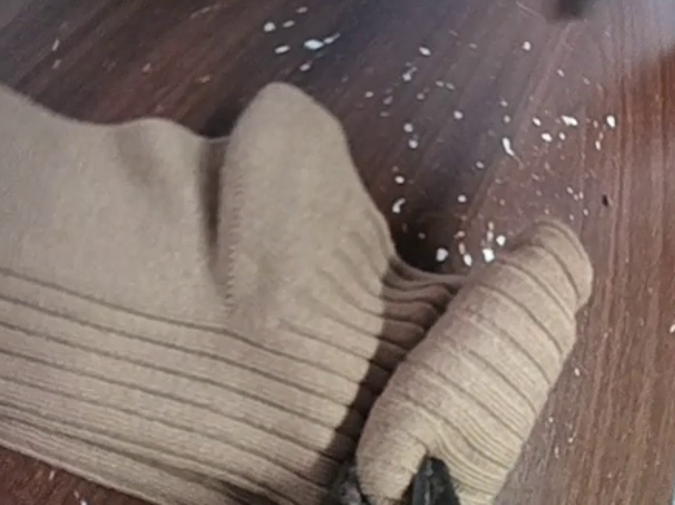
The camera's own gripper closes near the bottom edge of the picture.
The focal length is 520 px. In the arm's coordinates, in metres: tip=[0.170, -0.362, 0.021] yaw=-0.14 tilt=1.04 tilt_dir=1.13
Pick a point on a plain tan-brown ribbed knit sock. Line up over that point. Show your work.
Plain tan-brown ribbed knit sock: pixel (172, 314)
Spot straight below the gripper: (391, 482)
Gap right in the image ≈ -0.045 m
Gap up in the image ≈ 0.029 m
Image right, in the arm's axes = (cos(yaw), sin(yaw)) = (cos(-0.14), sin(-0.14)) = (0.990, -0.140)
Image up, in the arm's axes = (-sin(yaw), cos(yaw)) = (0.140, 0.990)
Move = gap right * image right + gap up * image up = -0.045 * (0.990, -0.140) + 0.029 * (0.140, 0.990) = (-0.040, 0.035) m
Goal = tip + move = (0.170, -0.362) + (-0.040, 0.035) = (0.130, -0.327) m
Length of the move = sqrt((-0.040)^2 + 0.035^2) = 0.053 m
Lined up before the move (within 0.02 m)? 0.053 >= 0.02, so no
